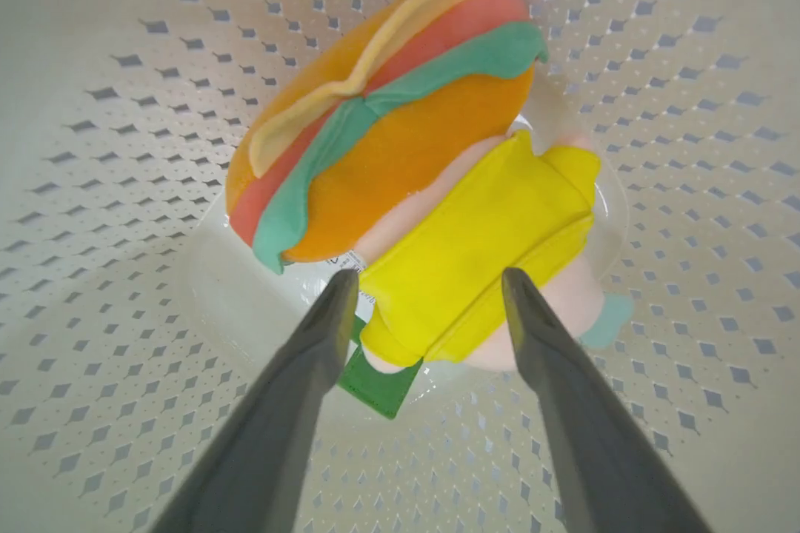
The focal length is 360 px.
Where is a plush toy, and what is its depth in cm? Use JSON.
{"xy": [380, 171], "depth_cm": 12.1}
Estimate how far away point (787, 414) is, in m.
0.110
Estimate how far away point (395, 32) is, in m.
0.110
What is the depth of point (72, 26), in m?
0.082
